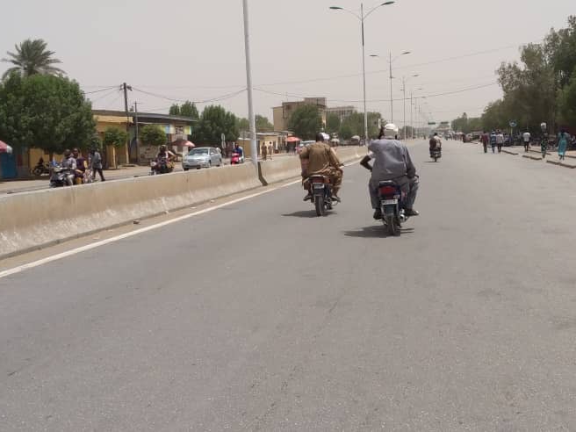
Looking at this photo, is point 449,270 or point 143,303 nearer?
point 143,303

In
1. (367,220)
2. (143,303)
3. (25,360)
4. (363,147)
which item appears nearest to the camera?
(25,360)

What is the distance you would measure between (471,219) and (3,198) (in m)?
7.60

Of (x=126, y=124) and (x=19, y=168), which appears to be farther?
(x=126, y=124)

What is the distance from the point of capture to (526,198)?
17.7 metres

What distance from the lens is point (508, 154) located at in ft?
180

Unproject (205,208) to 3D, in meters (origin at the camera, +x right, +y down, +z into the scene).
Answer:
(-1.86, -0.17, 17.81)

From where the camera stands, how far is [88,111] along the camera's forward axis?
168 ft

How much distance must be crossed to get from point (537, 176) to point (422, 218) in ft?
45.5

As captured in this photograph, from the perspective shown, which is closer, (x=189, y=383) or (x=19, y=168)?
(x=189, y=383)

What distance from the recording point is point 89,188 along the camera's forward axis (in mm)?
13171

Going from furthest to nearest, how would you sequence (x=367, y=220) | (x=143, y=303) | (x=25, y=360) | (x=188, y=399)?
1. (x=367, y=220)
2. (x=143, y=303)
3. (x=25, y=360)
4. (x=188, y=399)

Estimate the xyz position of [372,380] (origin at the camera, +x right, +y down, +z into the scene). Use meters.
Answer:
(0.51, 0.99, 4.71)

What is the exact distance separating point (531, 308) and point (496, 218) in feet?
24.4

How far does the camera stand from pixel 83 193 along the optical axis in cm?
1296

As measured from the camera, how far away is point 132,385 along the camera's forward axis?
15.5ft

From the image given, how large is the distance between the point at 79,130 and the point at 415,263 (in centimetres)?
4492

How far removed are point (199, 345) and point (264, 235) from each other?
655cm

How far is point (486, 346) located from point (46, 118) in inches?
1830

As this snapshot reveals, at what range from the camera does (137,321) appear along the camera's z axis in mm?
6406

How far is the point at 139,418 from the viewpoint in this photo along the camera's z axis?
417 centimetres

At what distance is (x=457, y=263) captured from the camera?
8.89 m

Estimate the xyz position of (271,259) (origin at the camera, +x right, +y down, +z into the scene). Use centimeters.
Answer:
(-20, 53, 963)
